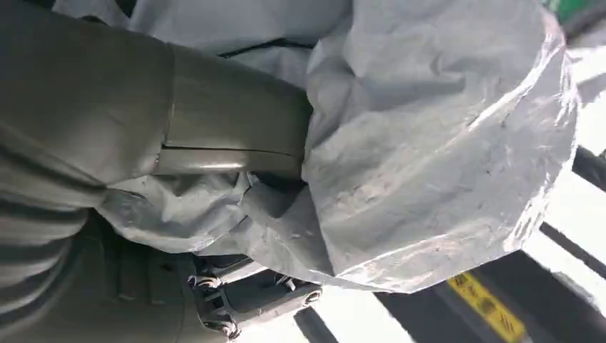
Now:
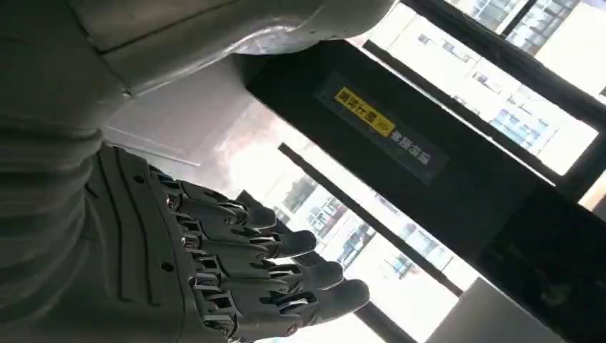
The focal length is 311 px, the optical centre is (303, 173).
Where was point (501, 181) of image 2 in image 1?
out of view
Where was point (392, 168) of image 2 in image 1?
out of view
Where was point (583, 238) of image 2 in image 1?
out of view
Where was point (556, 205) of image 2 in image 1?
out of view
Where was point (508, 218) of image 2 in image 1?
out of view
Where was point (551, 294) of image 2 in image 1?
out of view
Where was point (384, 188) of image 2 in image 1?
out of view
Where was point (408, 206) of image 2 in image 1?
out of view
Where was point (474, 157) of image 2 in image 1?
out of view
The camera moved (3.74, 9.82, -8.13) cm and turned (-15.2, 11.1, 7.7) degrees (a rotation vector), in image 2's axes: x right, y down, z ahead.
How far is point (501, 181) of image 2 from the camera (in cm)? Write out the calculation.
In image 1: out of view, so can't triangulate
Depth ~ 42.0 cm
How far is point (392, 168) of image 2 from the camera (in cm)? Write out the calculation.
In image 1: out of view, so can't triangulate
Depth ~ 44.4 cm
